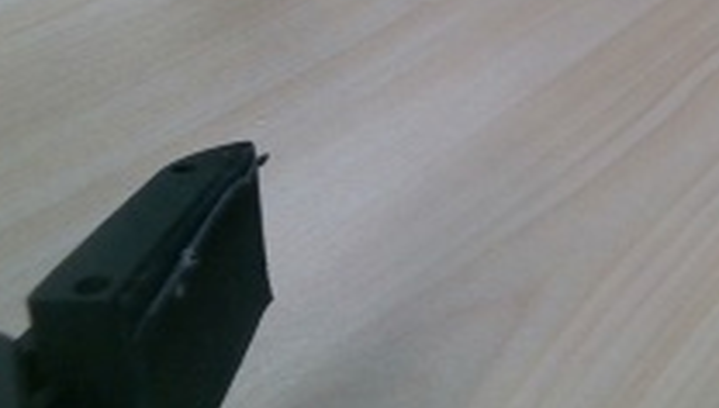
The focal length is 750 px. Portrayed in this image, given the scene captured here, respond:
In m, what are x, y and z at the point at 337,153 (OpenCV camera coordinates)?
(-0.005, -0.012, 0.176)

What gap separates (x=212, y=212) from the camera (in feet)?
0.28

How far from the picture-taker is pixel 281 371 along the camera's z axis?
15.3cm

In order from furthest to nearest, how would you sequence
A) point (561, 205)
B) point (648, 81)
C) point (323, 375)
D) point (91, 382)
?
point (648, 81) > point (561, 205) > point (323, 375) > point (91, 382)

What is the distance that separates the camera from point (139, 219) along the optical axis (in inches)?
3.25

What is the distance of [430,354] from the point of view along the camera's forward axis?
6.18 inches

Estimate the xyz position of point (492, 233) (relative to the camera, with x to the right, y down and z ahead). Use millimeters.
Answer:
(31, 7, 171)

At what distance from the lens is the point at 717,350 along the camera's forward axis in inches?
6.42

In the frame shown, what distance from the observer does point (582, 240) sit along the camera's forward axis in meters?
0.17

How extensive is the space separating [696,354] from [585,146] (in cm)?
5.6

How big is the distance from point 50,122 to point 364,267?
0.07 m

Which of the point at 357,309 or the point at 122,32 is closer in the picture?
the point at 357,309

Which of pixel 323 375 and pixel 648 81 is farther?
pixel 648 81

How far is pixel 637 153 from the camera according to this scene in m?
0.18

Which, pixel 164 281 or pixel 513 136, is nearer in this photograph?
pixel 164 281

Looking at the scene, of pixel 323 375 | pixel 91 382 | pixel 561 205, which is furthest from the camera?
pixel 561 205

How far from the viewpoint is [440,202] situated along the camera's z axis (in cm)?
17.3

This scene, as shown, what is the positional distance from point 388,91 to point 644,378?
8.9cm

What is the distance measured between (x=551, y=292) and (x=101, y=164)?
0.10m

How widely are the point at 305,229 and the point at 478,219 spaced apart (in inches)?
1.54

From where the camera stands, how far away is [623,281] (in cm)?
16.8

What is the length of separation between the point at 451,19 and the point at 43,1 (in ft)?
0.33

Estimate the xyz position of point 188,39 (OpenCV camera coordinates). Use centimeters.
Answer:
(-4.1, -4.0, 18.5)
